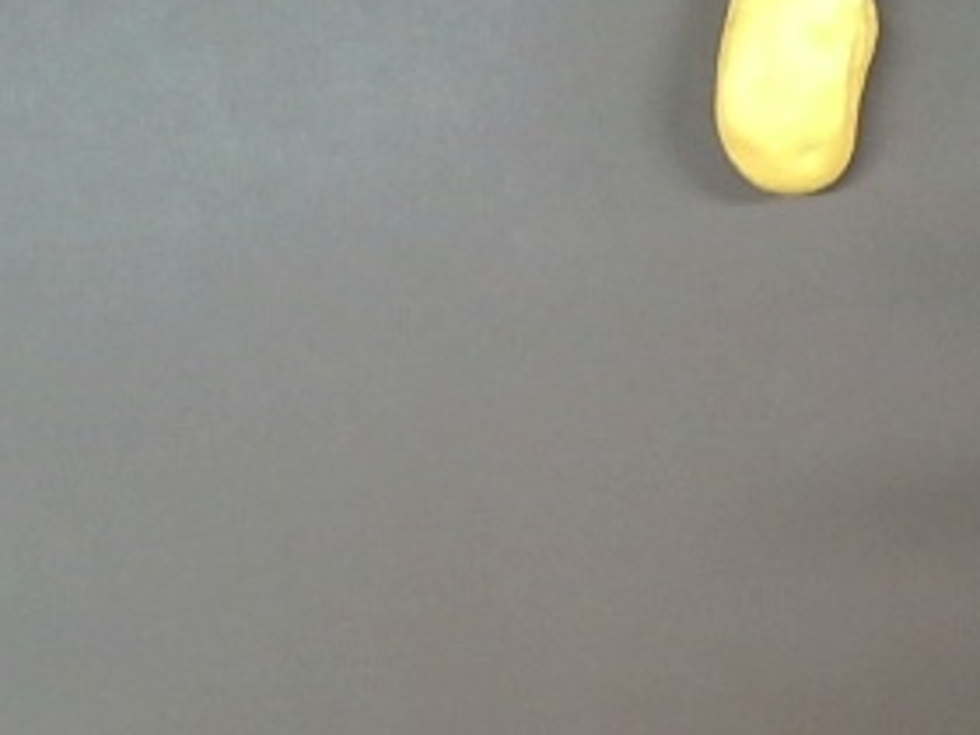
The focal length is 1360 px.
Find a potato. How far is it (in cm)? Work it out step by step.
Position in the image: (803, 12)
Edge pixels: (719, 52), (863, 80)
Span in pixels = √((863 - 719)² + (80 - 52)²) = 147 px
Physical span ≈ 5.6 cm
Distance = focal length · physical span / span in pixels = 1360 · 5.6 / 147 = 51.8 cm
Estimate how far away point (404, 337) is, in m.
0.582
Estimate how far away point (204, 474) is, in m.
0.599
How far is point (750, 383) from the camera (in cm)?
58.4
